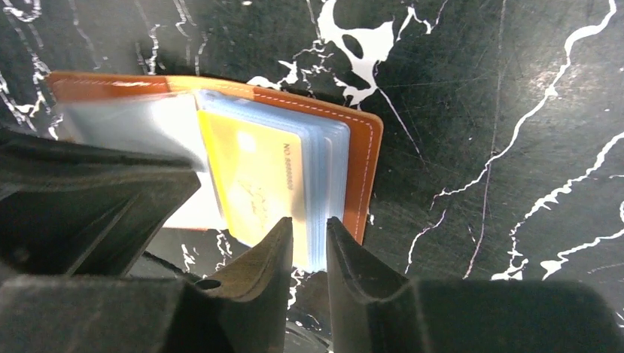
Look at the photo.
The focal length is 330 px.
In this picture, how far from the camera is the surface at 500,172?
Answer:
12.4cm.
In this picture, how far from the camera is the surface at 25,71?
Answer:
20.2cm.
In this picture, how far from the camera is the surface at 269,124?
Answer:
13.3cm.
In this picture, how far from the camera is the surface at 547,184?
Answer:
12.0cm.
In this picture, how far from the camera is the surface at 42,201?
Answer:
11.1cm.
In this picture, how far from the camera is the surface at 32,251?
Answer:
11.5cm.
